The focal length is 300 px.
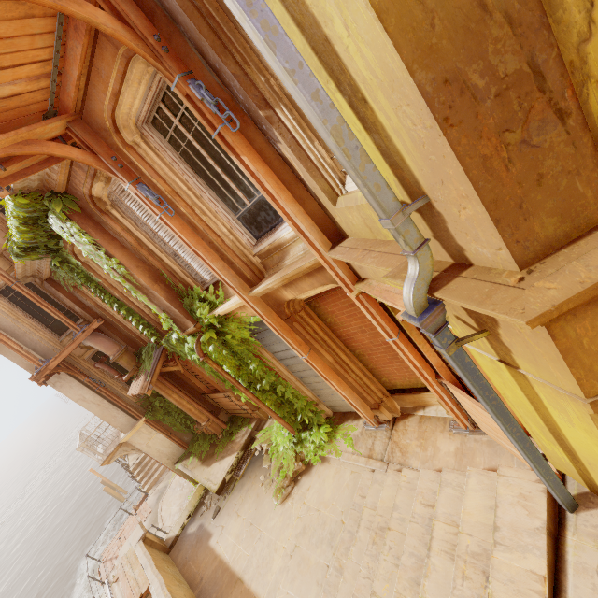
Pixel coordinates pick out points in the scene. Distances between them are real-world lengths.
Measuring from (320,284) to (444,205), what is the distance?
3.39 m

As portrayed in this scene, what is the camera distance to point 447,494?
4.29 metres

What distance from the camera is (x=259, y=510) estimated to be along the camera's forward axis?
26.8 ft

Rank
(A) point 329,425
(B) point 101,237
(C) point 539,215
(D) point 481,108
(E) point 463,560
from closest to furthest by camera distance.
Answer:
(D) point 481,108 → (C) point 539,215 → (E) point 463,560 → (B) point 101,237 → (A) point 329,425

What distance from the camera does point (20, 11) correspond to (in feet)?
10.1

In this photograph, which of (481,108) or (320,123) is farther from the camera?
(320,123)

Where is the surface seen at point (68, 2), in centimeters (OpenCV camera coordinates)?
(-217, -280, 282)

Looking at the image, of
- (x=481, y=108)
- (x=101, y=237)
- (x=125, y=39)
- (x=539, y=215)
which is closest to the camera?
(x=481, y=108)

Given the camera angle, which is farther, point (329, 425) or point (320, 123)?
point (329, 425)

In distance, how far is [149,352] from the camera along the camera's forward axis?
9711mm

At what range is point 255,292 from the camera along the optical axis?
5.73 metres

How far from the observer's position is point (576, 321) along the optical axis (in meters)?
1.57

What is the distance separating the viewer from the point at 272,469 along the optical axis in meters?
8.73

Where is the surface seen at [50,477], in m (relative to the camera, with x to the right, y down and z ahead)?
(-61.55, 44.40, 74.19)

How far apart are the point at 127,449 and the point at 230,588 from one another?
785 cm

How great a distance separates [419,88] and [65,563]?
53969 mm

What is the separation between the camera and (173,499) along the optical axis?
49.7 feet

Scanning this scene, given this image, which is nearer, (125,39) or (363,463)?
(125,39)

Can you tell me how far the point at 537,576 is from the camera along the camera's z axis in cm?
287

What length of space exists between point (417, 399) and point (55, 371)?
469 inches

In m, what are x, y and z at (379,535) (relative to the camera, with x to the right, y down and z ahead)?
(1.39, 4.06, 5.12)

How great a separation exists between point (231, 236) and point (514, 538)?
5556mm

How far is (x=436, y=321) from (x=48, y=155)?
5.63 m
